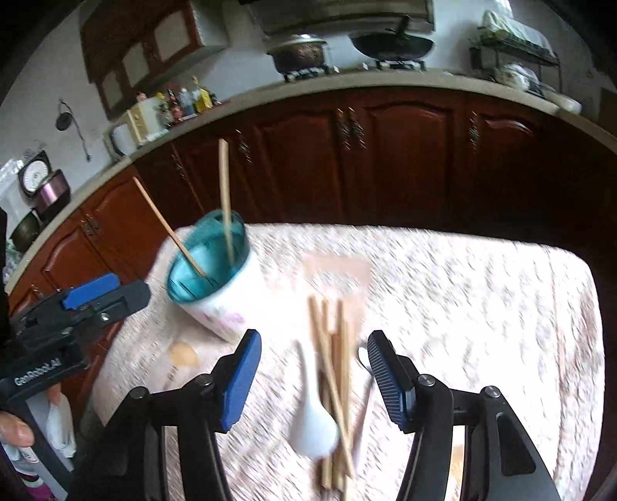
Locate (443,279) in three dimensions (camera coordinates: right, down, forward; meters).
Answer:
(0.162, 0.009, 0.260)

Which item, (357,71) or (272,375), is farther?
(357,71)

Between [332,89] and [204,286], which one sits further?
[332,89]

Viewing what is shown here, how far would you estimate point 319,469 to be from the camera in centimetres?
16.9

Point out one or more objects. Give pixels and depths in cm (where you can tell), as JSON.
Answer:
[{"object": "metal spoon", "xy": [364, 357]}, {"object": "white spoon", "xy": [314, 418], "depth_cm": 20.5}]

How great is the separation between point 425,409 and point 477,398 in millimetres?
23

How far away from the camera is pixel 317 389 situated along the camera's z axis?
0.763 ft

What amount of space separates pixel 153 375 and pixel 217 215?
0.255m

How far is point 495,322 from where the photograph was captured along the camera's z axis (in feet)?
0.714

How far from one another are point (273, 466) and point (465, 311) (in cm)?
27.4

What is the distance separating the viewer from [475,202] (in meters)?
0.693

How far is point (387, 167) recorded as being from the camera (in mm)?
723

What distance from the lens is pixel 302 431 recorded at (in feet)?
0.647

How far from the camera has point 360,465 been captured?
0.534 feet

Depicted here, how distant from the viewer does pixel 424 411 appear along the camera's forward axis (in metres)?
0.061

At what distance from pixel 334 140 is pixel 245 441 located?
81.9 cm

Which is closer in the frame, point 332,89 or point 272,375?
point 272,375

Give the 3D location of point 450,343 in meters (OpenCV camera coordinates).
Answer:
(0.157, 0.082, 0.228)
